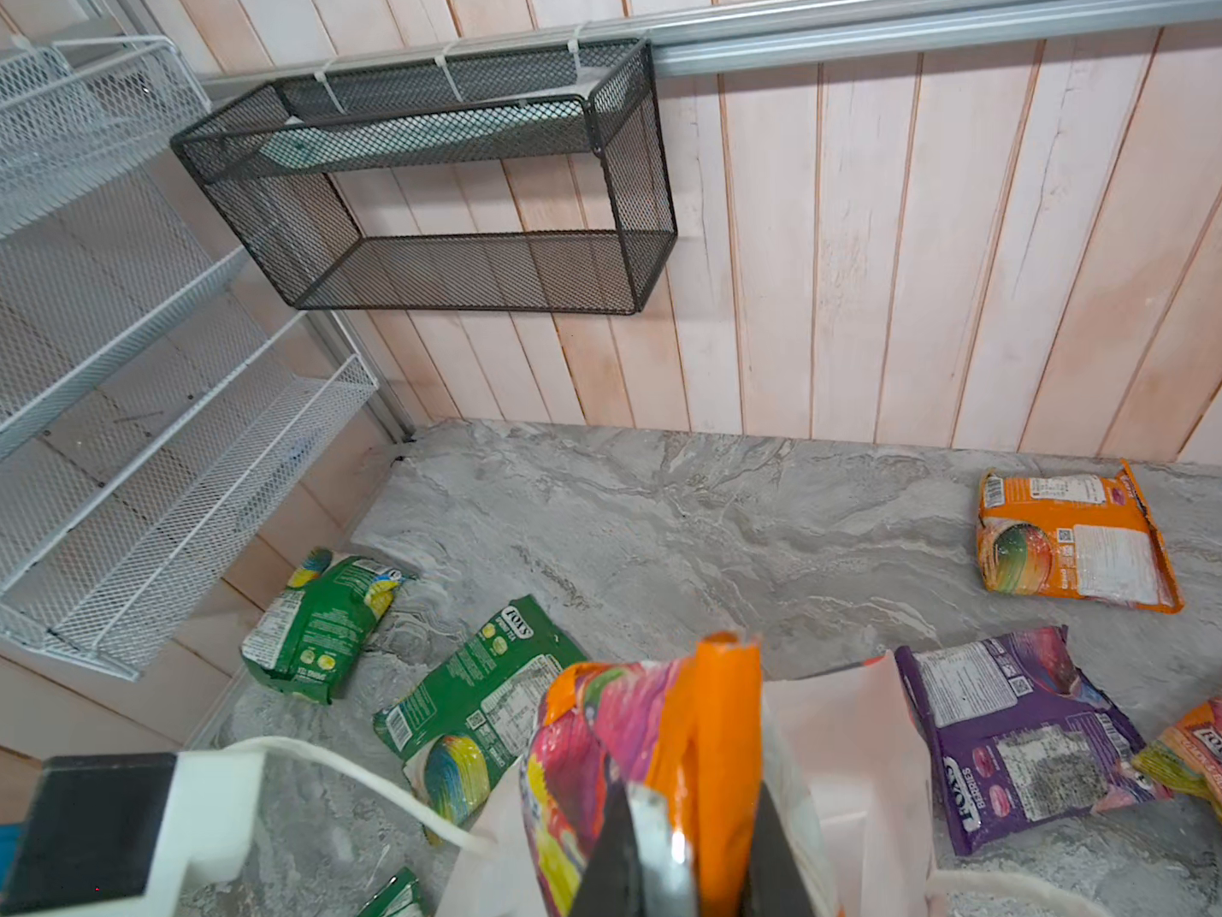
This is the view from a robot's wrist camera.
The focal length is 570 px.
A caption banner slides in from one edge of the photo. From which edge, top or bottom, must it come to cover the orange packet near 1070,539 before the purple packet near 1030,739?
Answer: Top
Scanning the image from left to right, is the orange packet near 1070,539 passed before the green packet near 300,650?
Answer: No
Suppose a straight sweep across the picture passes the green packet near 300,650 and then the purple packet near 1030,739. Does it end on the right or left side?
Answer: Right
